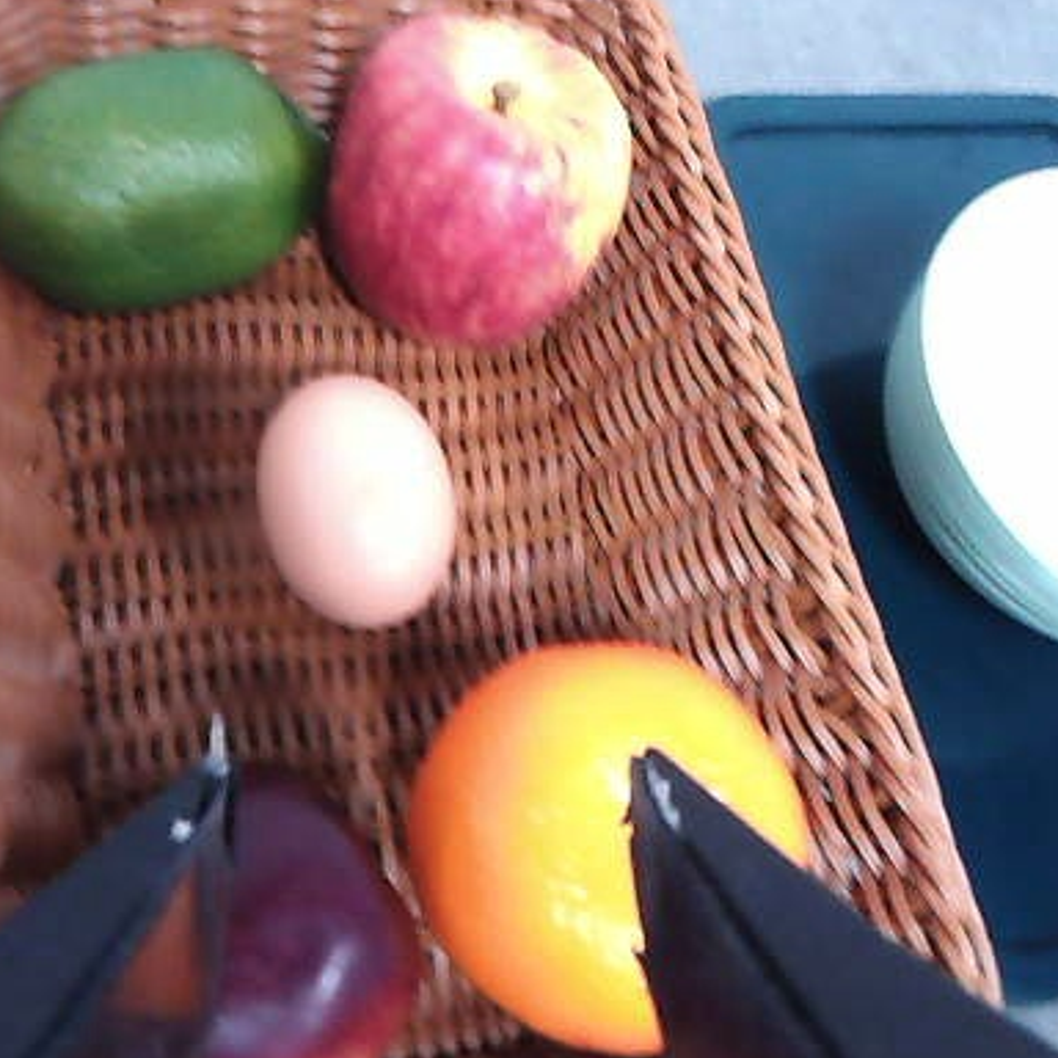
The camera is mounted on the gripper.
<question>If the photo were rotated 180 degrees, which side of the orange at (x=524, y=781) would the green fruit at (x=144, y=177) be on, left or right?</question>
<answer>right</answer>
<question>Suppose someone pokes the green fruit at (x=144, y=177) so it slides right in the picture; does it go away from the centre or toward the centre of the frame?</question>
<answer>toward the centre</answer>
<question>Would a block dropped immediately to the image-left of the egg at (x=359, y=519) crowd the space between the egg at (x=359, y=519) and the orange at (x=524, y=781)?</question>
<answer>no</answer>
